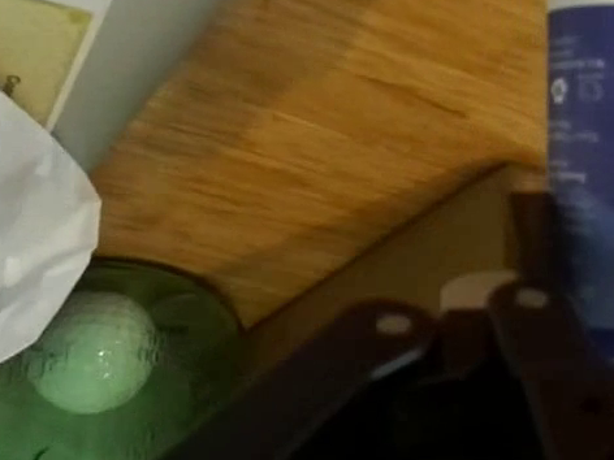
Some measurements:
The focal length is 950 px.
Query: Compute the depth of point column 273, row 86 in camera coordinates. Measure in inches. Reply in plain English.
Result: 10.3 in or so.
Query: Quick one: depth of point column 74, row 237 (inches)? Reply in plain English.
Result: 11.0 in from the camera.
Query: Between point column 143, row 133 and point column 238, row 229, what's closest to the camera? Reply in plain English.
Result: Point column 143, row 133 is the nearer one.
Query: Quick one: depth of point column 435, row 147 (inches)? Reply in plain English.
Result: Estimated at 11.3 in.
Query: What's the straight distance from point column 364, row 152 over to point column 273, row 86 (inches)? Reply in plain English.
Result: They're about 1.7 in apart.
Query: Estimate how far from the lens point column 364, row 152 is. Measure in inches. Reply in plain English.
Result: Point column 364, row 152 sits about 11.4 in away.
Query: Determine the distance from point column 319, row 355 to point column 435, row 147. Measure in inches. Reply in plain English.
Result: About 7.1 in, straight-line.
